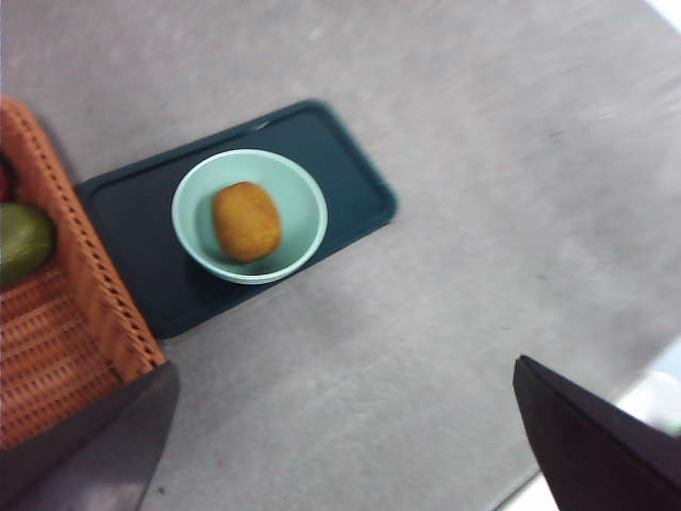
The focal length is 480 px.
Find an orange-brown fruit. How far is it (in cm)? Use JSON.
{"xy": [246, 221], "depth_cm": 39.9}
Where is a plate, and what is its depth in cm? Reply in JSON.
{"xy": [341, 170], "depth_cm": 49.7}
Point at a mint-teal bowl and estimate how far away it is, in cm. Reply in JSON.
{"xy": [298, 208], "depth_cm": 43.5}
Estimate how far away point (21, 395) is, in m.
0.350
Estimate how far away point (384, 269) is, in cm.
46.4
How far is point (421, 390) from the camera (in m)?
0.422
